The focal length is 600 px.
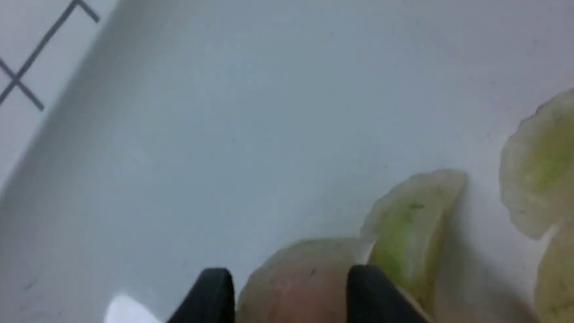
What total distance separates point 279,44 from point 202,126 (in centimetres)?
3.9

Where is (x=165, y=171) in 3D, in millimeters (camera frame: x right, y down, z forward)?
(-43, 3, 209)

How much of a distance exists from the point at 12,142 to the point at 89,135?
0.041 metres

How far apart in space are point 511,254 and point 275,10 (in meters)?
0.107

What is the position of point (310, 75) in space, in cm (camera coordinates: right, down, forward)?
(0.7, -2.8, 19.4)

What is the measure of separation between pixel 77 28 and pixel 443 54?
0.426 ft

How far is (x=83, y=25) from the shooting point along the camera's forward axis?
216 mm

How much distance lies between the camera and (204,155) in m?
0.205

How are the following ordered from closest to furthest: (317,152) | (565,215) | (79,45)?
(565,215) < (317,152) < (79,45)

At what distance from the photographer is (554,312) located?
0.560 feet

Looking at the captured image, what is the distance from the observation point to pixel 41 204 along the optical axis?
0.213 m

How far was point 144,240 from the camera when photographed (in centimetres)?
21.3

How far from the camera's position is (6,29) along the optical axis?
22.3 cm

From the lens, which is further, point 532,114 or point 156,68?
point 156,68

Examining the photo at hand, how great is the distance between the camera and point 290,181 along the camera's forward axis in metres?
0.200

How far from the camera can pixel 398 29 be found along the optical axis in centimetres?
18.7

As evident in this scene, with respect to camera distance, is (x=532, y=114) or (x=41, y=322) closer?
(x=532, y=114)

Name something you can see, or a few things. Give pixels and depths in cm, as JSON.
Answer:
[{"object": "pinkish dumpling", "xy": [290, 319], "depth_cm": 12.1}]
